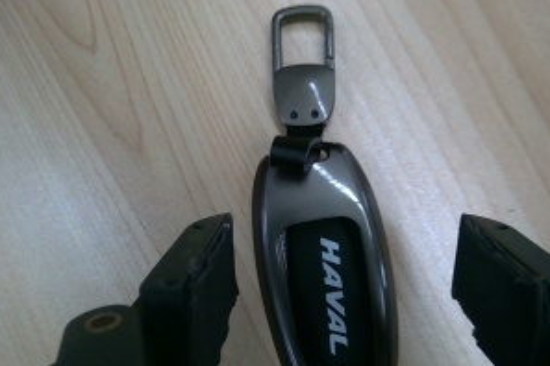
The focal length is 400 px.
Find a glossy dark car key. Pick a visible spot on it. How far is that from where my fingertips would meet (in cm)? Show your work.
Where the fingertips would meet: at (342, 243), depth ≈ 11.2 cm
Glossy dark car key: at (321, 246), depth ≈ 12.2 cm
Forward = object depth - fingertip depth = 12.2 - 11.2 = 1.0 cm
Right of the fingertips ≈ -0.6 cm
Down from the fingertips ≈ 0.2 cm
Straight-line distance = √(forward² + right² + down²) = √(1.0² + (-0.6)² + 0.2²) = 1.2 cm
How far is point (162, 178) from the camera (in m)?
0.141
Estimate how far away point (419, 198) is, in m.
0.140
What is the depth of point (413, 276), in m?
0.139
